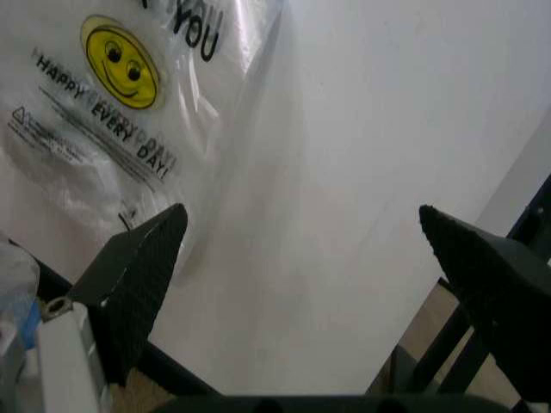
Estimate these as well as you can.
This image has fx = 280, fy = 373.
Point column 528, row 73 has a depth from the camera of 13.8 in.
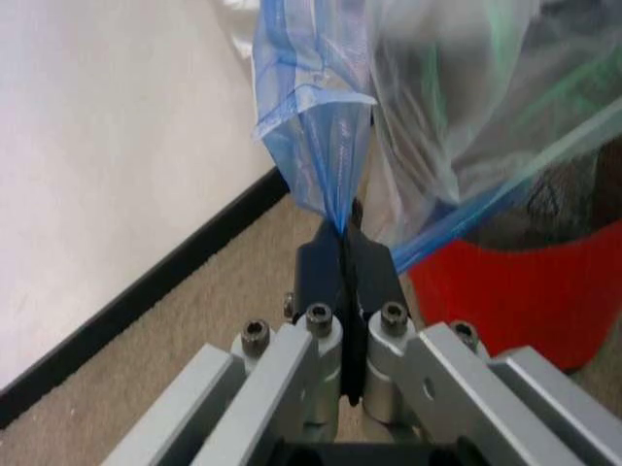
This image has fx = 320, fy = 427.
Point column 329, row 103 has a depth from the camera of 4.4 in.
